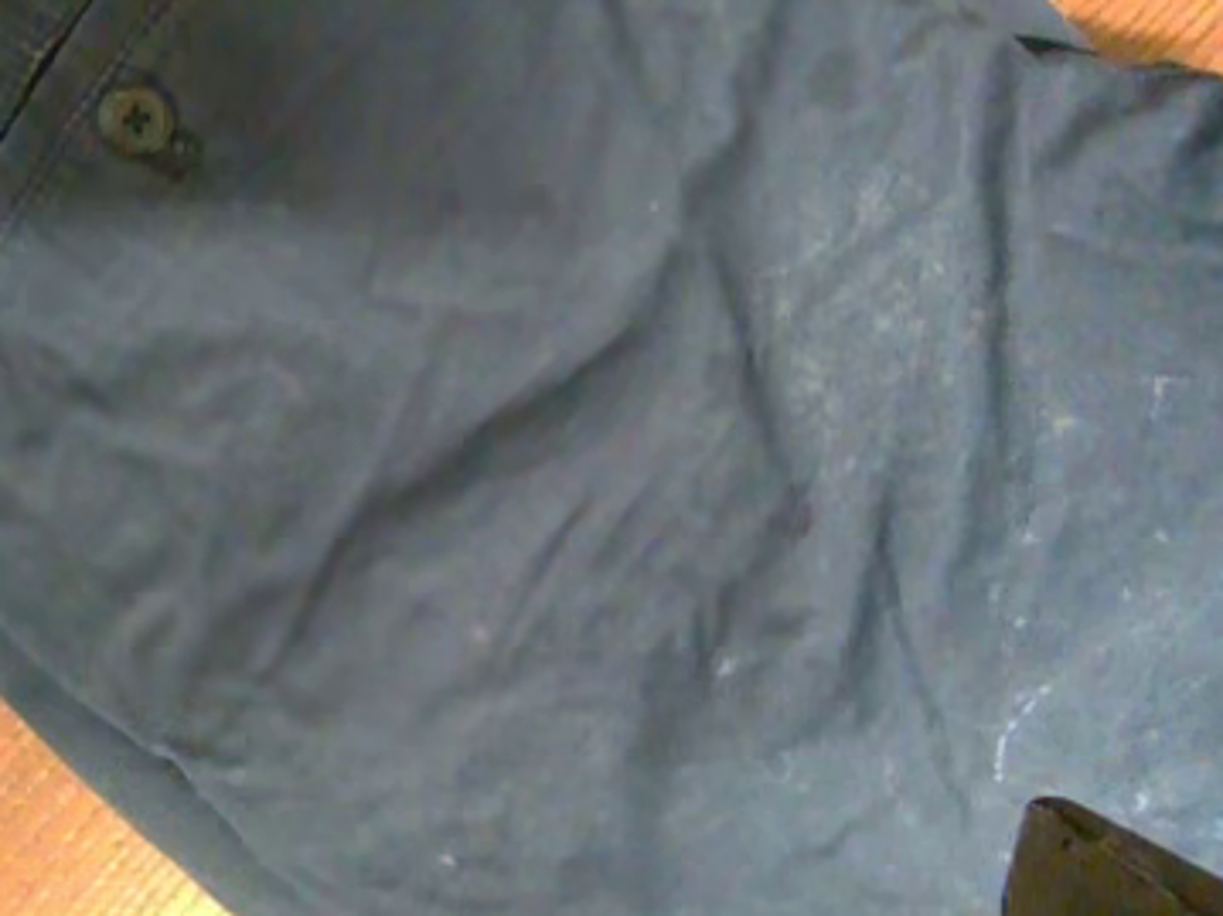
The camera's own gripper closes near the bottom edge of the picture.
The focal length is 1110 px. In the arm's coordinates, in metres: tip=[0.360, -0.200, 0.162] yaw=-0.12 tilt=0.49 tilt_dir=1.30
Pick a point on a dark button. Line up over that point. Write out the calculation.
Dark button: at (134, 107)
Going straight down, the gripper lands at: (400, 686)
Error right in the picture ≈ -0.058 m
Error up in the picture ≈ 0.125 m
Picture right, in the arm's axes = (cos(yaw), sin(yaw)) = (cos(-0.12), sin(-0.12)) = (0.993, -0.120)
Picture up, in the arm's axes = (-sin(yaw), cos(yaw)) = (0.120, 0.993)
Move = error right × picture right + error up × picture up = -0.058 × (0.993, -0.120) + 0.125 × (0.120, 0.993) = (-0.043, 0.131) m
New position = tip + move = (0.360, -0.200) + (-0.043, 0.131) = (0.317, -0.069) m
Length of the move = √((-0.043)² + 0.131²) = 0.138 m
Already lined up (within 0.02 m)? 0.138 ≥ 0.02, so no
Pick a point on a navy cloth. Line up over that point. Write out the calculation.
Navy cloth: at (642, 423)
Going straight down, the gripper lands at: (400, 686)
Error right in the picture ≈ 0.053 m
Error up in the picture ≈ 0.059 m
Picture right, in the arm's axes = (cos(yaw), sin(yaw)) = (cos(-0.12), sin(-0.12)) = (0.993, -0.120)
Picture up, in the arm's axes = (-sin(yaw), cos(yaw)) = (0.120, 0.993)
Move = error right × picture right + error up × picture up = 0.053 × (0.993, -0.120) + 0.059 × (0.120, 0.993) = (0.060, 0.052) m
New position = tip + move = (0.360, -0.200) + (0.060, 0.052) = (0.420, -0.148) m
Length of the move = √(0.060² + 0.052²) = 0.079 m
Already lined up (within 0.02 m)? 0.079 ≥ 0.02, so no
